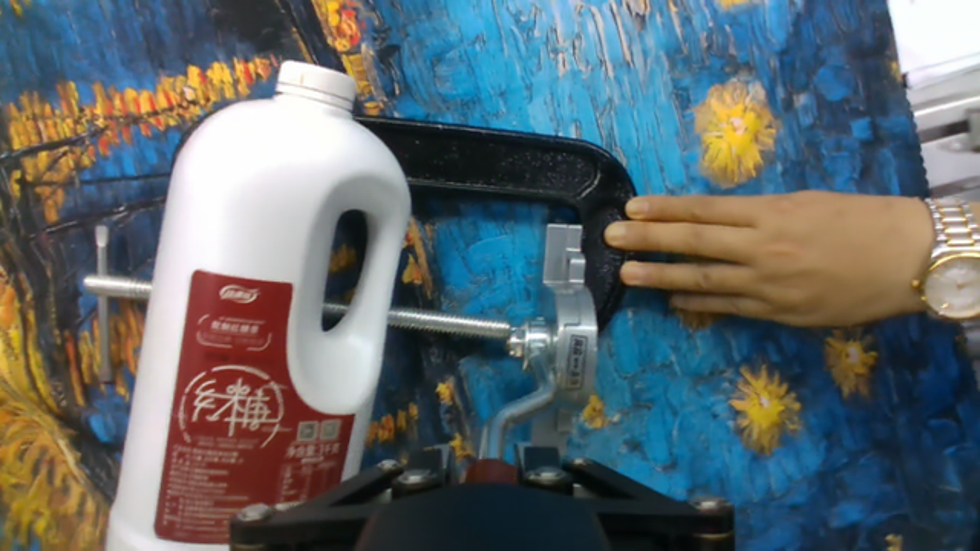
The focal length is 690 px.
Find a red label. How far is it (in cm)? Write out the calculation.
Position in the image: (256, 449)
Edges: (174, 403), (351, 430)
Size in the image = sqrt((351 - 174)**2 + (430 - 403)**2) = 179 px
Physical size ~ 8.8 cm
Depth = focal length * physical size / size in the image = 690 * 8.8 / 179 = 33.9 cm
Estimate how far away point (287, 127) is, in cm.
33.9
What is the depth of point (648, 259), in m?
0.454
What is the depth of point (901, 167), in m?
0.468
